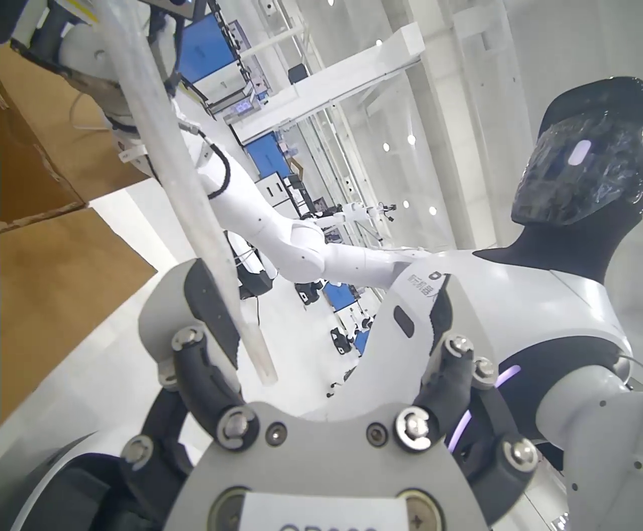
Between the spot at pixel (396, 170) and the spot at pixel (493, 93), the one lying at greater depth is the spot at pixel (396, 170).
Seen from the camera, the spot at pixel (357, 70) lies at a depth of 5.8 m.
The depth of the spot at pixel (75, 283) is 0.2 m.
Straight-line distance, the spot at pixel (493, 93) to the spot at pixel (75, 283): 7.9 m.
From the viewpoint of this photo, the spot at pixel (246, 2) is 4.5 m away.
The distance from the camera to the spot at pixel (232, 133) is 6.0 m.
